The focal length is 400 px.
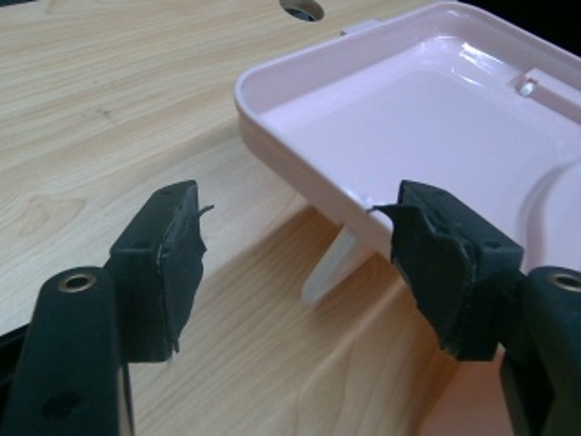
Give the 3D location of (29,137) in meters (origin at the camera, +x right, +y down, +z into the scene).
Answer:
(-0.160, -0.050, 0.233)

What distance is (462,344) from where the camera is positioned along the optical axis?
8.2cm

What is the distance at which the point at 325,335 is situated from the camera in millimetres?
226

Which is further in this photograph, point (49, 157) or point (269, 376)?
point (49, 157)

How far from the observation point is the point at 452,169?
218 millimetres

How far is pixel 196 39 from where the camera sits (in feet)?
1.085

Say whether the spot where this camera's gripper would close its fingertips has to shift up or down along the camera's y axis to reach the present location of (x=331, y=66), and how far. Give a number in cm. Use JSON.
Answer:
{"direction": "up", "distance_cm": 8.5}

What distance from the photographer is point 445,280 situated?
0.084m

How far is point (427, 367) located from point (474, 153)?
12.8cm

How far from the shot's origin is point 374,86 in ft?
0.798

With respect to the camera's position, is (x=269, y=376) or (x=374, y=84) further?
(x=374, y=84)

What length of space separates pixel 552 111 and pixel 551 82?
0.019 metres

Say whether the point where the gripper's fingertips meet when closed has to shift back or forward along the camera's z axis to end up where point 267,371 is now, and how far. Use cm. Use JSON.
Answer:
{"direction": "forward", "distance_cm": 9.3}

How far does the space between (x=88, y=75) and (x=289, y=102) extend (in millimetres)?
162

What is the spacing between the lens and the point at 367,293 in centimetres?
25.0

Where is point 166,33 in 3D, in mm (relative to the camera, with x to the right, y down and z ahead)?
(-104, -153, 322)

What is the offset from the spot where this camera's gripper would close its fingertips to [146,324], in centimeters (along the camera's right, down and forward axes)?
(-3.3, 1.9, -3.4)

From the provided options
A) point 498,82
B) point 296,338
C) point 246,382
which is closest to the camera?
point 246,382

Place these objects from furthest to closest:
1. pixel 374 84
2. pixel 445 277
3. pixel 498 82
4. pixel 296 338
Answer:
pixel 498 82, pixel 374 84, pixel 296 338, pixel 445 277

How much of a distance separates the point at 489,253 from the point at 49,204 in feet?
0.729

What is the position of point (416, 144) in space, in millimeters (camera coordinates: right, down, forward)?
(70, -41, 223)

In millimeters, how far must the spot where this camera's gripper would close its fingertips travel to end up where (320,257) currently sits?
144

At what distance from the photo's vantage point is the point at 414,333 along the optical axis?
0.245m

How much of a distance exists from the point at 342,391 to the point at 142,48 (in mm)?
284

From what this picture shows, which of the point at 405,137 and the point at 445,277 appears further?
the point at 405,137

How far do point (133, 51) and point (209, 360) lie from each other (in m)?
0.240

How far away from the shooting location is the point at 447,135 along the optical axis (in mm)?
233
